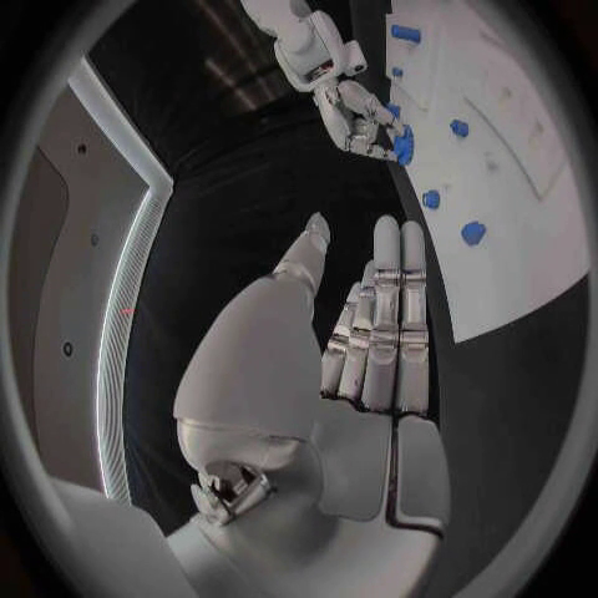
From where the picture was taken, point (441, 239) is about 0.191 m away.
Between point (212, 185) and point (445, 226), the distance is 1.474 m.
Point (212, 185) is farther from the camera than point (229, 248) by 0.240 m.
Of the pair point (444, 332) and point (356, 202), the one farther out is point (356, 202).
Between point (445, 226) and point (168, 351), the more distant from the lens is point (168, 351).
